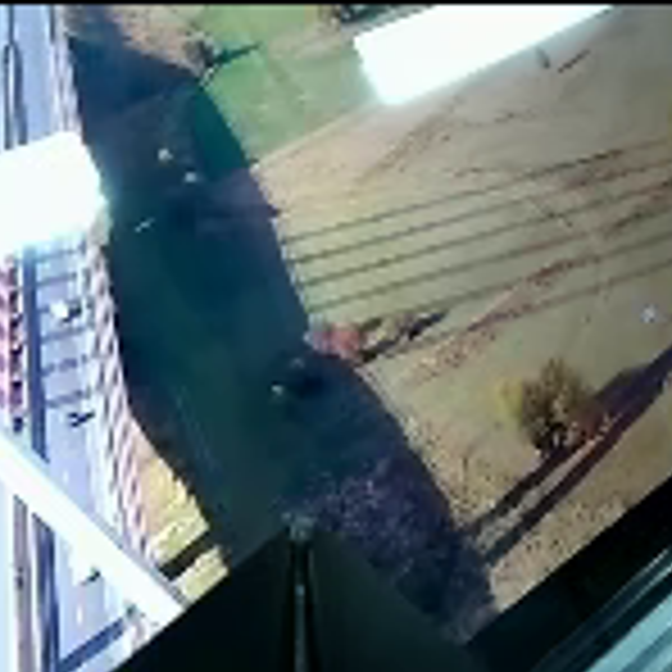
Prompt: Guess how far the spot at (360, 420) is from the lens. Roughly is fine. Reply in plain English.
Response: Roughly 0.63 metres.

Prompt: How far would I have to move to get from the spot at (183, 588) to the spot at (179, 492) in a straight line? Roughly is fine. Reply in plain English.
Response: Close to 0.05 metres.

Prompt: How far do you reckon the spot at (360, 420) is from the spot at (183, 420)? Roughly is fine. Reply in plain English.
Response: Roughly 0.11 metres in a straight line.

Prompt: How far apart, point to point, are the spot at (11, 188) and the spot at (220, 297)? Roughly is fine. Reply in plain English.
Response: About 0.13 metres, straight-line.

Prompt: Please report the distance between the lens and the spot at (179, 492). Roughly is fine. Reply in plain English.
Response: 0.56 metres from the camera.

Prompt: How far is the spot at (183, 420) from me, looking through this camera? Roughly is fine. Reply in plain English.
Response: 0.58 metres or so.

Prompt: what is distance of the spot at (220, 297) to the camera
Roughly is fine. Reply in plain English.
Response: About 0.61 metres from the camera.

Prompt: Find the depth of the spot at (183, 588). Roughly is fine. Reply in plain English.
Response: I'd say 0.55 metres.

